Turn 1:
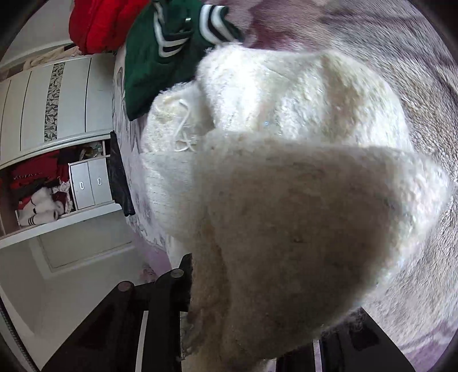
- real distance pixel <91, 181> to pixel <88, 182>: 29 millimeters
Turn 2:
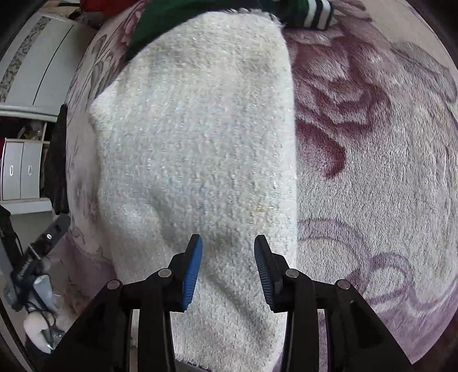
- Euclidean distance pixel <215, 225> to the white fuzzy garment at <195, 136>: 76 millimeters
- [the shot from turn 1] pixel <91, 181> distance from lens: 1207 millimeters
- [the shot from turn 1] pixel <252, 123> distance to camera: 92 millimeters
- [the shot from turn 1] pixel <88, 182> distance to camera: 1188 millimeters
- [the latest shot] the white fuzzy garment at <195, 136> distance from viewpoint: 143 millimeters
